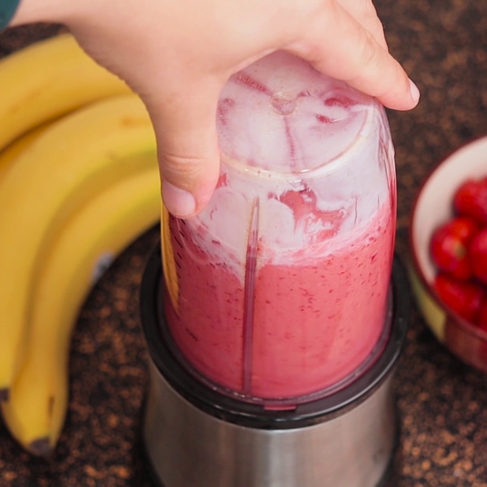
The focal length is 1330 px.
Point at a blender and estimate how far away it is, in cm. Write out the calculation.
Position in the image: (279, 295)
Opposite edges: (255, 485), (310, 66)
Apparent span = √((310 - 255)² + (485 - 66)²) = 423 px
Real span ≈ 17.1 cm
Depth = focal length · real span / apparent span = 1330 · 17.1 / 423 = 53.8 cm
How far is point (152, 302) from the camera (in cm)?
59.1
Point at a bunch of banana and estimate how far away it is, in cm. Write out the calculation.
Position in the image: (29, 215)
Opposite edges: (11, 433), (53, 38)
Apparent span = √((53 - 11)² + (433 - 38)²) = 397 px
Real span ≈ 20.4 cm
Depth = focal length · real span / apparent span = 1330 · 20.4 / 397 = 68.3 cm
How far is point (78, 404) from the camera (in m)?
0.69
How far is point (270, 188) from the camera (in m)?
0.49
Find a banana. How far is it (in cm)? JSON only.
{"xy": [32, 224], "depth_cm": 65.7}
